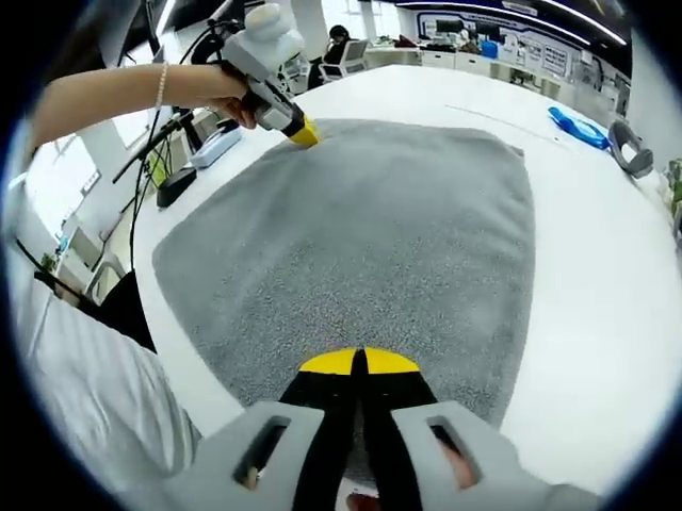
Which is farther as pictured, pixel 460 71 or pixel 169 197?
pixel 460 71

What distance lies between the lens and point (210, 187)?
29.3 cm

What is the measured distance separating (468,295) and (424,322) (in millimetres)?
36

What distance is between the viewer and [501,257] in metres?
0.147

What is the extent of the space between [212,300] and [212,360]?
54mm

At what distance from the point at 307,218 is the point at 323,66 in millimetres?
2931

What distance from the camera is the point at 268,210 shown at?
22.1 cm

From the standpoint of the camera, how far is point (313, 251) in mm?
178

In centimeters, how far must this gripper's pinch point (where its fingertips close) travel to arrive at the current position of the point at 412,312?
3.2

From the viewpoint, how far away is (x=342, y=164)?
25.2 centimetres

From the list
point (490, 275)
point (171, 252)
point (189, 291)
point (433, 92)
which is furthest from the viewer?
point (433, 92)

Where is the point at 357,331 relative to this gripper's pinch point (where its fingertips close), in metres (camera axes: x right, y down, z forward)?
(-0.008, -0.004, 0.006)

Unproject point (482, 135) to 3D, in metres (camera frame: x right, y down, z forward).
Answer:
(0.176, -0.154, 0.241)

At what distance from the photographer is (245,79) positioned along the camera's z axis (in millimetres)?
166

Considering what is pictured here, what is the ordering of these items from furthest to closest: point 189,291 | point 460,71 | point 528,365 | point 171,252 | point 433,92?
1. point 460,71
2. point 433,92
3. point 171,252
4. point 189,291
5. point 528,365

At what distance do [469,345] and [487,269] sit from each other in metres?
0.058

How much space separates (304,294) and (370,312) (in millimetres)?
49

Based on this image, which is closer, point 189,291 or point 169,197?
point 189,291

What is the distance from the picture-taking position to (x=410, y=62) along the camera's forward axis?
2823mm

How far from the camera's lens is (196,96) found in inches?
5.85

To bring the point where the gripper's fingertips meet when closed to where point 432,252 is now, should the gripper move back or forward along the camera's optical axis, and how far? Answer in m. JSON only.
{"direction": "forward", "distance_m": 0.033}

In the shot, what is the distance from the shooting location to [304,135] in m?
0.257

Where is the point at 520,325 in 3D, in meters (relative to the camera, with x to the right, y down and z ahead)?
(0.113, 0.051, 0.114)

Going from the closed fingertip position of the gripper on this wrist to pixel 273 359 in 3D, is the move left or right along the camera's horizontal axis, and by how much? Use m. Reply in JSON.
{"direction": "left", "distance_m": 0.064}

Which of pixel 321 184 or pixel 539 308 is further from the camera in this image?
pixel 321 184

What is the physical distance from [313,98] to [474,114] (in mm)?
412

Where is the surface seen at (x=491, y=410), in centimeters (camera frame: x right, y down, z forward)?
(8.2, 9.5, 8.7)
